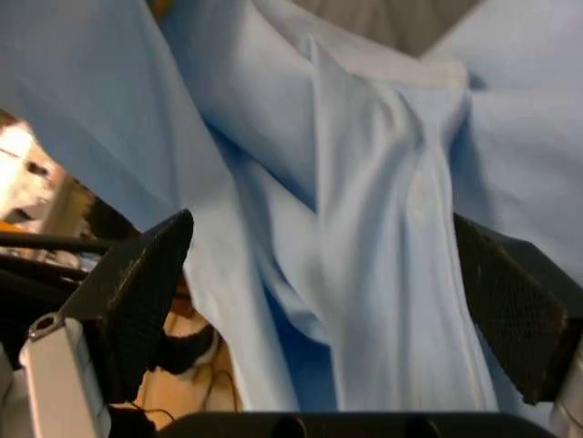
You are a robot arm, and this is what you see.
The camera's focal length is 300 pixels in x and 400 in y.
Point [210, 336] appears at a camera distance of 129 cm.
